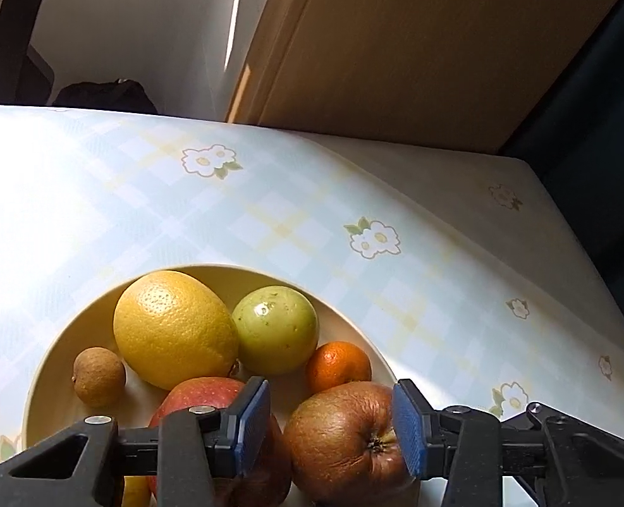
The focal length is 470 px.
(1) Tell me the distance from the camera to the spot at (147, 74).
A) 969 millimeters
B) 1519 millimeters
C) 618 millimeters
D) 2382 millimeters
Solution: A
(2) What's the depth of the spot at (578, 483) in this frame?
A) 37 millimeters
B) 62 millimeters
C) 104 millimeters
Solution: B
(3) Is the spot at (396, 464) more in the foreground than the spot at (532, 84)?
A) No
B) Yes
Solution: B
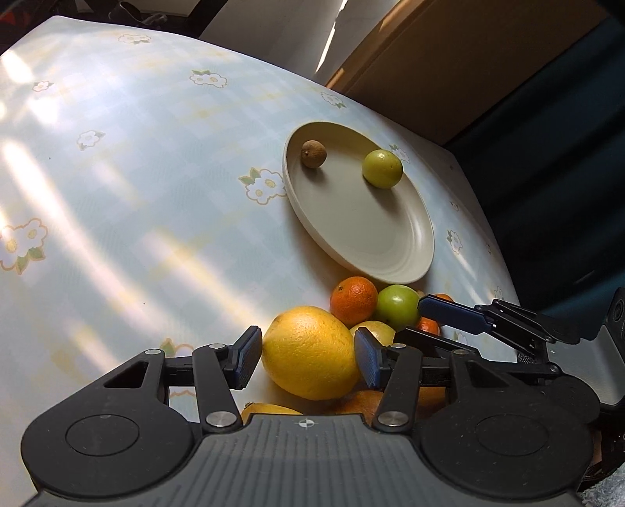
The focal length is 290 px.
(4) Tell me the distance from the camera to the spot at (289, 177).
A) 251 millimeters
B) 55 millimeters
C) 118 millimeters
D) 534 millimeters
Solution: A
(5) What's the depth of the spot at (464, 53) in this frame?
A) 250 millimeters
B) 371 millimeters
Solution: B
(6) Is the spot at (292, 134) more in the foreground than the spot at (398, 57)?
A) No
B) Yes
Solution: B
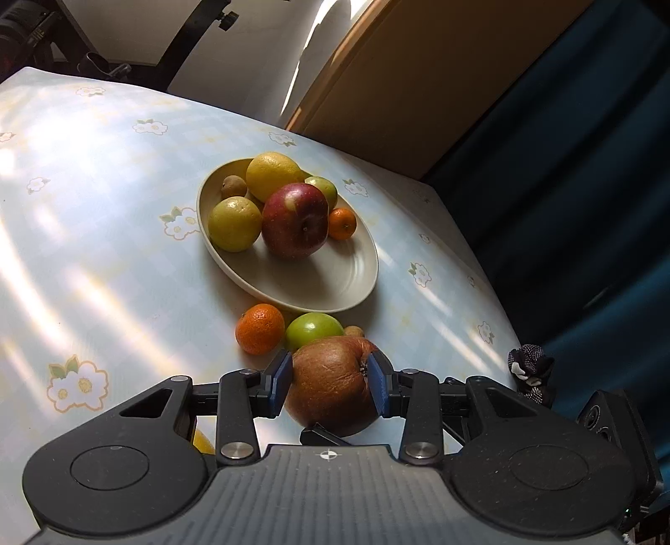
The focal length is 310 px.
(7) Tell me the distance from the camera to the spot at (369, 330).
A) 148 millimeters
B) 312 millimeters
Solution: B
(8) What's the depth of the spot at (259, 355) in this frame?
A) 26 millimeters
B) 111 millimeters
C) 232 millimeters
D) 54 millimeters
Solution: C
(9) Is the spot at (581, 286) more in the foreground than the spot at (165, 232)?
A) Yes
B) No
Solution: B
